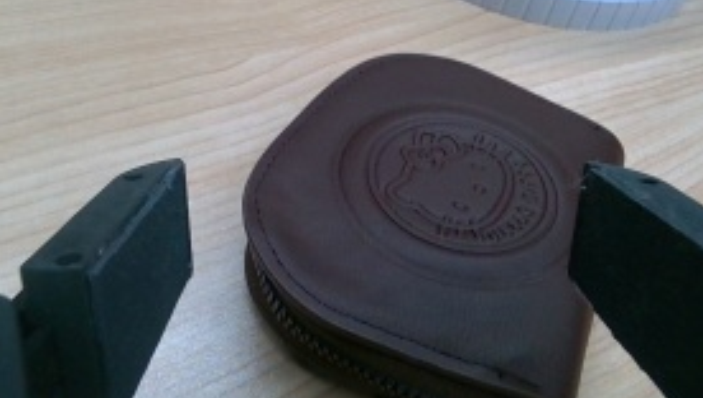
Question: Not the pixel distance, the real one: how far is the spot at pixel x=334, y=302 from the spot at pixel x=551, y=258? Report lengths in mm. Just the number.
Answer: 53

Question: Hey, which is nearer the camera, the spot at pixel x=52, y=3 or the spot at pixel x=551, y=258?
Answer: spot at pixel x=551, y=258

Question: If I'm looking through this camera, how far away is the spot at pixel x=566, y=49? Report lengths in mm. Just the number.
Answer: 243

